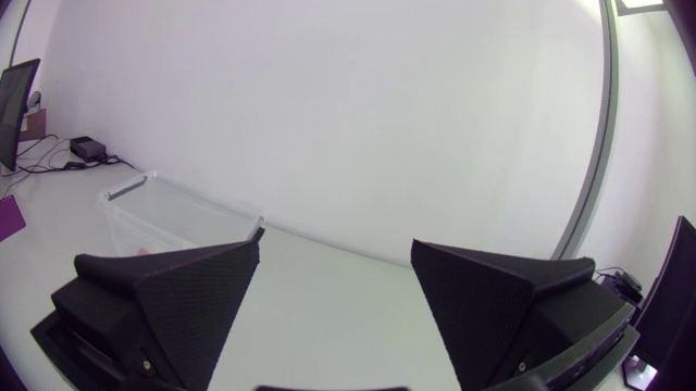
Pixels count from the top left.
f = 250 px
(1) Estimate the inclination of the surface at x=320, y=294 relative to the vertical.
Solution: 90 degrees
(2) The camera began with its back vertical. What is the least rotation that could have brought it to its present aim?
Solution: 18 degrees
